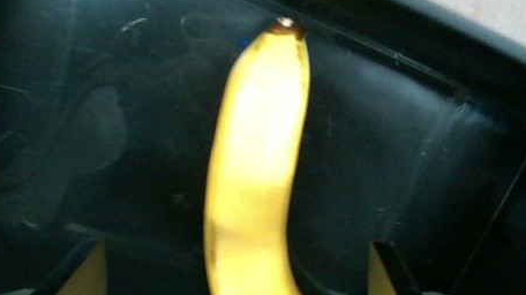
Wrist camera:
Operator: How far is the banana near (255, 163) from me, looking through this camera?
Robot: Around 18.3 centimetres.
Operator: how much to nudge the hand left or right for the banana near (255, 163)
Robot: Right: 0.6 centimetres.
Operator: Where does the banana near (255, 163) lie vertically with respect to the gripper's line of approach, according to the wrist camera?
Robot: Up: 3.4 centimetres.
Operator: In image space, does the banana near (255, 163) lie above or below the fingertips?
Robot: Above.
